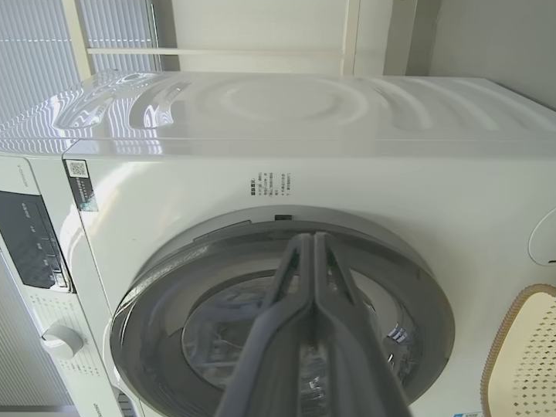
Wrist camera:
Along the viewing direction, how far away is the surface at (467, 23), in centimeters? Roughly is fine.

That's 79 cm.

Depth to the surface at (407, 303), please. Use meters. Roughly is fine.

The camera is 0.45 m from the surface at (407, 303).

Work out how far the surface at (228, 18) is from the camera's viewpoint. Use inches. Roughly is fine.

40 in or so.

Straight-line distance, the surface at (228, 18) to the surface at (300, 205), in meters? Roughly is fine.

Around 0.82 m.

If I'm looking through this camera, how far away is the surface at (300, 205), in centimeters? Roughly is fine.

Roughly 42 cm from the viewpoint.

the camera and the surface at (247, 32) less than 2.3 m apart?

yes

